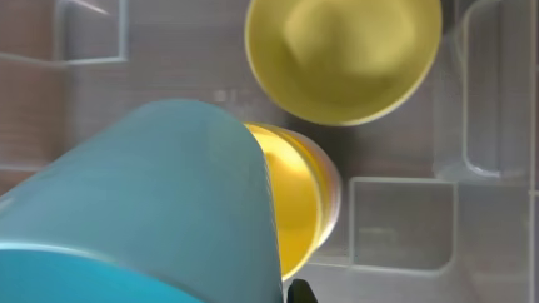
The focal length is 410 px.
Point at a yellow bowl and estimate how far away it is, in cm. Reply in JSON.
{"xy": [344, 21], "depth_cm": 28.3}
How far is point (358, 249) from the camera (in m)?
0.312
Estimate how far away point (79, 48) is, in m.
0.379
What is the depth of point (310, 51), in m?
0.292
